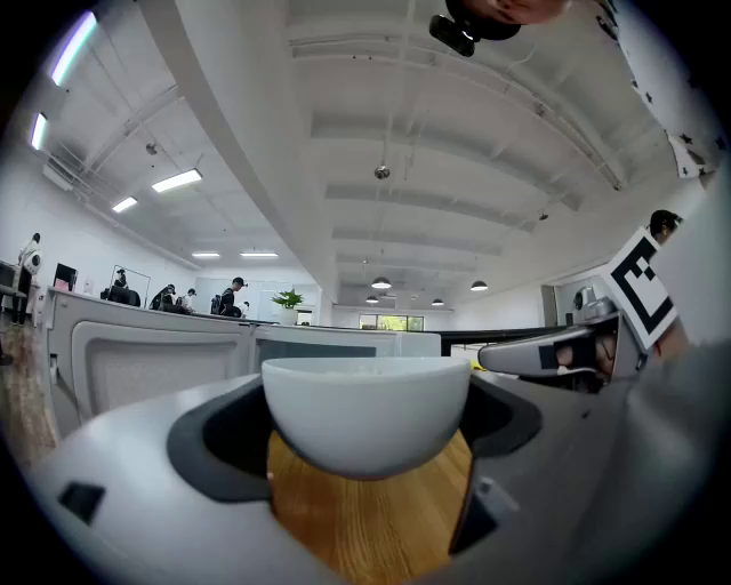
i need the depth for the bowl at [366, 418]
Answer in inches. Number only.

1.9

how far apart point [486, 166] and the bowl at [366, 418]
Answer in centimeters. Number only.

318.0

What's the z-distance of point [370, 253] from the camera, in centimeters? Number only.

416.0

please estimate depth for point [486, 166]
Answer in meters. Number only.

1.893

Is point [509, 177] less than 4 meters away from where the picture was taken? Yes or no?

yes

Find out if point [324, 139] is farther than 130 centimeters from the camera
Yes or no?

yes

